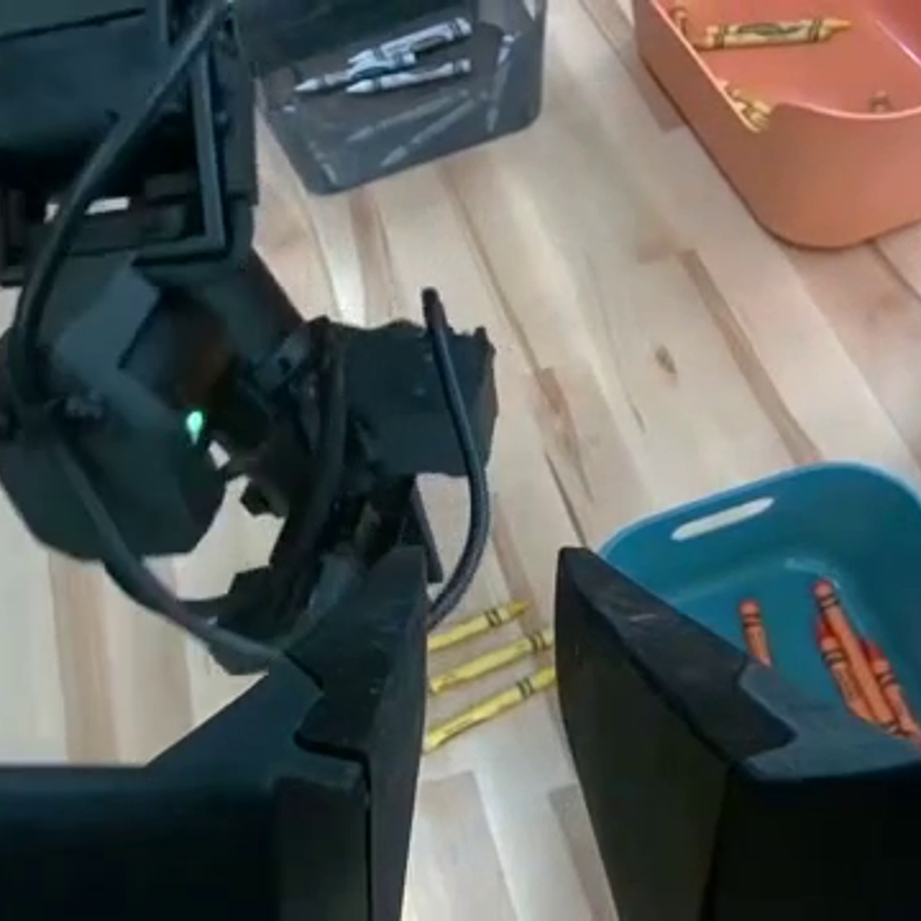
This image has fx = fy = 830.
(1) For the slowest grab of the orange bin @ (912, 139), should the gripper parked at the left or right edge of the picture be used?
Solution: left
(2) If this photo were printed mirror-reversed across a two-page spread, which page would the teal bin @ (832, 523) be on, right or left?
Solution: left
